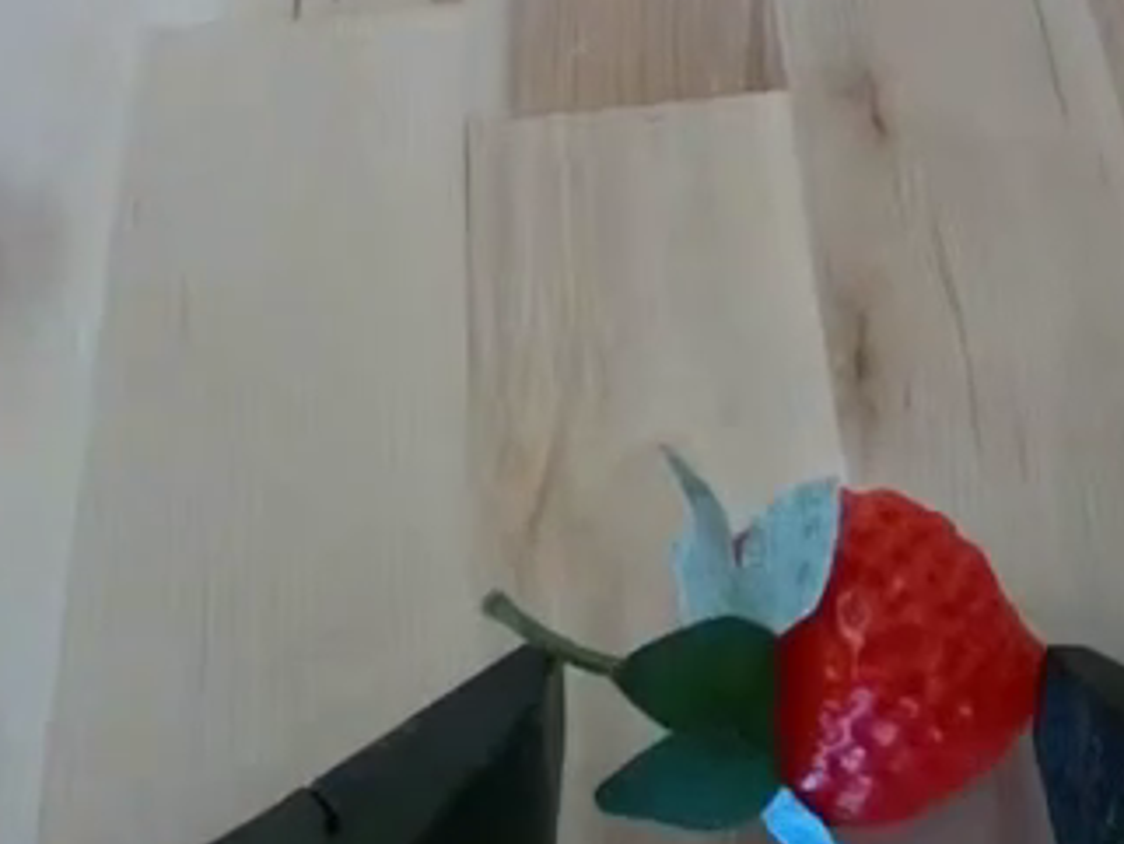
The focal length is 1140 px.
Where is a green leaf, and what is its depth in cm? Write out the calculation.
Pixel: (698, 782)
Edge pixels: (617, 772), (773, 795)
Size in pixels = sqrt((773 - 617)**2 + (795 - 772)**2) = 158 px
Real size ~ 1.6 cm
Distance = focal length * real size / size in pixels = 1140 * 1.6 / 158 = 11.5 cm
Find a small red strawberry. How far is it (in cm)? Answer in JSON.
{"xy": [838, 688], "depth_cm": 10.4}
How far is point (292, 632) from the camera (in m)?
0.126
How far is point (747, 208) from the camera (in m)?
0.144
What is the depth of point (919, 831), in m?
0.116
